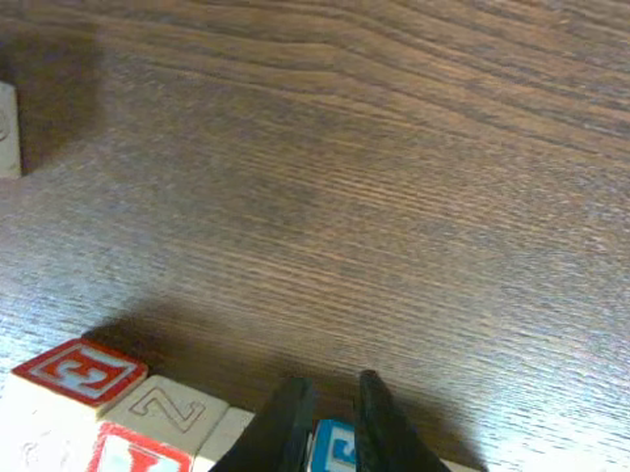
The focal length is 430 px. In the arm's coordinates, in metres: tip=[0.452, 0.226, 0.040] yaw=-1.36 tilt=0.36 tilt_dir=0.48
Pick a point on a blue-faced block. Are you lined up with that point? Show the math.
Blue-faced block: at (334, 449)
Where the gripper would land: (343, 329)
Error right in the image ≈ -0.002 m
Error up in the image ≈ -0.035 m
Image right, in the arm's axes = (cos(yaw), sin(yaw)) = (cos(-1.36), sin(-1.36)) = (0.209, -0.978)
Image up, in the arm's axes = (-sin(yaw), cos(yaw)) = (0.978, 0.209)
Move = error right × image right + error up × image up = -0.002 × (0.209, -0.978) + (-0.035) × (0.978, 0.209) = (-0.035, -0.005) m
Goal = tip + move = (0.452, 0.226) + (-0.035, -0.005) = (0.417, 0.221) m
Length of the move = √((-0.035)² + (-0.005)²) = 0.035 m
Lined up (within 0.02 m)? 0.035 ≥ 0.02, so no
